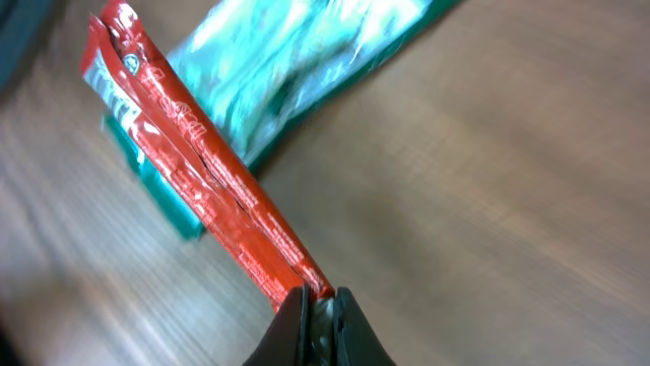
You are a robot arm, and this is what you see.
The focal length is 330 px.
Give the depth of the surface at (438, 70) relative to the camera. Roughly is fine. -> Approx. 22 centimeters.
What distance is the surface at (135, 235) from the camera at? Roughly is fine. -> Approx. 29 centimeters.
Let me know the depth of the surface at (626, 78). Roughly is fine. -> Approx. 19 centimeters.
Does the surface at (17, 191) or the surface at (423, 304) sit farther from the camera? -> The surface at (17, 191).
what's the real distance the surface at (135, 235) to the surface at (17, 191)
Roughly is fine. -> Approx. 18 centimeters.
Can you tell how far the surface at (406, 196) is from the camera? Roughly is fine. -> Approx. 22 centimeters.
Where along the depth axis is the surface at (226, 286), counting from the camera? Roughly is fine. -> Approx. 26 centimeters.
